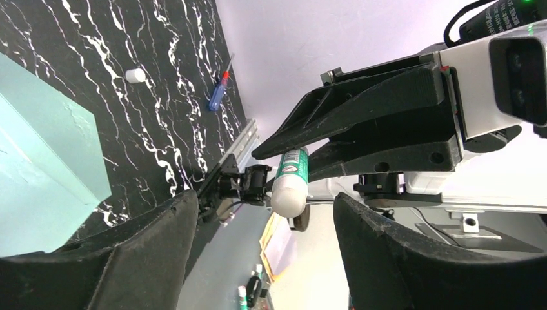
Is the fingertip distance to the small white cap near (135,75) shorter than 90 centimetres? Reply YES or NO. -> YES.
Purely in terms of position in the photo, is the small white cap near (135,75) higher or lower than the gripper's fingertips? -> Higher.
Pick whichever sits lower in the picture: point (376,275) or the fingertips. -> Point (376,275).
